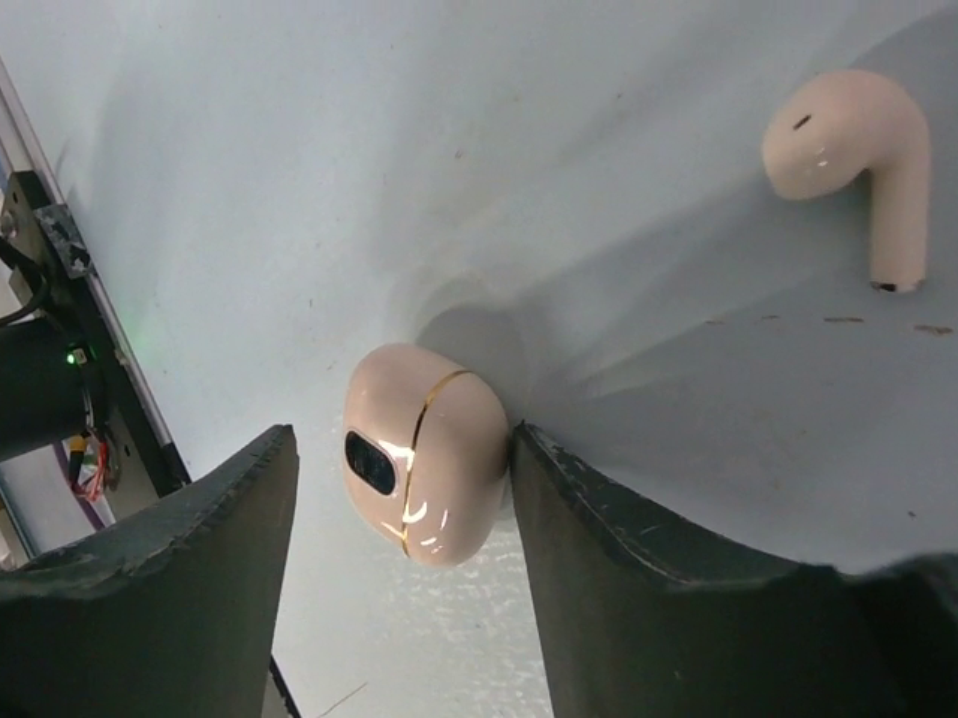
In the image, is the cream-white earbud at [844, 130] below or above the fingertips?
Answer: Above.
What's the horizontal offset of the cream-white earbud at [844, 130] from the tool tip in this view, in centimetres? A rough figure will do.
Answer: Right by 6 centimetres.
